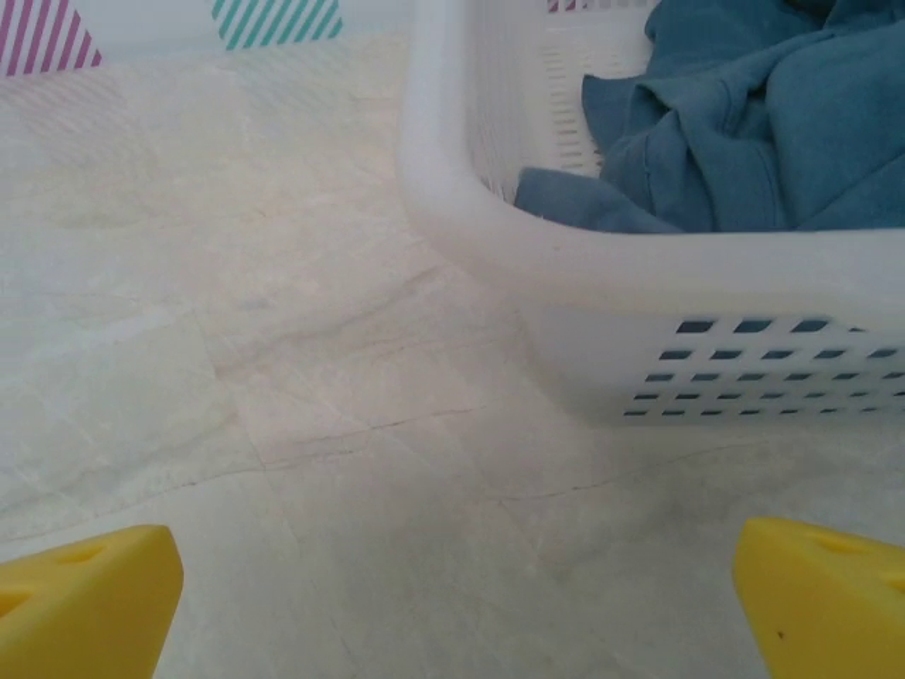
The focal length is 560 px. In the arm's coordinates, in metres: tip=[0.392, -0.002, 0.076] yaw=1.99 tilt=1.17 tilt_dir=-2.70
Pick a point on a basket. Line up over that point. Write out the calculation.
Basket: pixel (467, 212)
Where the gripper would land: (472, 643)
Gap right in the image: about 0.006 m
Gap up in the image: about 0.042 m
Image right, in the arm's axes = (cos(yaw), sin(yaw)) = (cos(1.99), sin(1.99)) = (-0.407, 0.913)
Image up, in the arm's axes = (-sin(yaw), cos(yaw)) = (-0.913, -0.407)
Move = gap right * image right + gap up * image up = 0.006 * (-0.407, 0.913) + 0.042 * (-0.913, -0.407) = (-0.041, -0.012) m
Target = tip + move = (0.392, -0.002) + (-0.041, -0.012) = (0.351, -0.014) m
Length of the move = sqrt((-0.041)^2 + (-0.012)^2) = 0.043 m
Lined up to begin with (within 0.02 m)? 0.043 >= 0.02, so no
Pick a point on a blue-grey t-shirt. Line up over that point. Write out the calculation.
Blue-grey t-shirt: pixel (750, 128)
Where the gripper would land: (472, 643)
Gap right in the image: about 0.111 m
Gap up in the image: about 0.158 m
Image right, in the arm's axes = (cos(yaw), sin(yaw)) = (cos(1.99), sin(1.99)) = (-0.407, 0.913)
Image up, in the arm's axes = (-sin(yaw), cos(yaw)) = (-0.913, -0.407)
Move = gap right * image right + gap up * image up = 0.111 * (-0.407, 0.913) + 0.158 * (-0.913, -0.407) = (-0.189, 0.037) m
Target = tip + move = (0.392, -0.002) + (-0.189, 0.037) = (0.203, 0.035) m
Length of the move = sqrt((-0.189)^2 + 0.037^2) = 0.193 m
Lined up to begin with (within 0.02 m)? 0.193 >= 0.02, so no
